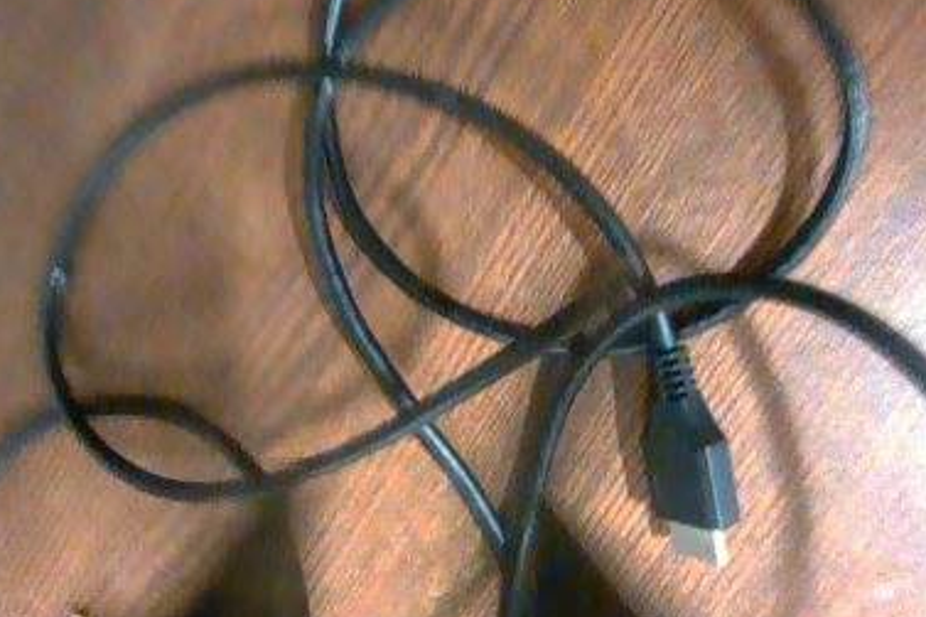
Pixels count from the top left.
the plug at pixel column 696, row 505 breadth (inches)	0.8
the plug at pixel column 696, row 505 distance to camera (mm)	196
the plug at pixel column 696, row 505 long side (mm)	55
